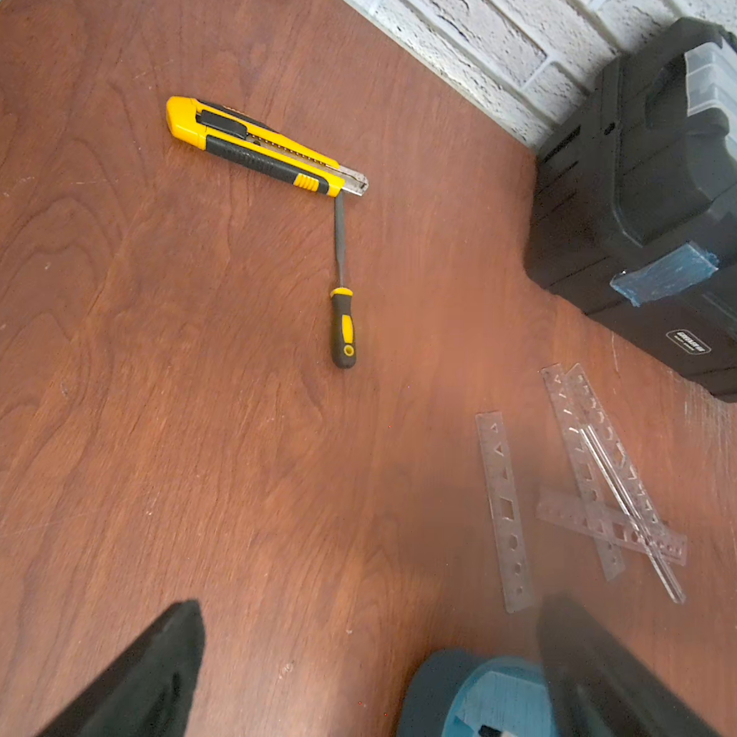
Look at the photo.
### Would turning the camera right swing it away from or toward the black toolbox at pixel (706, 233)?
toward

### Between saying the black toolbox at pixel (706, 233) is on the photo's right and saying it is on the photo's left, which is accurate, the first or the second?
the first

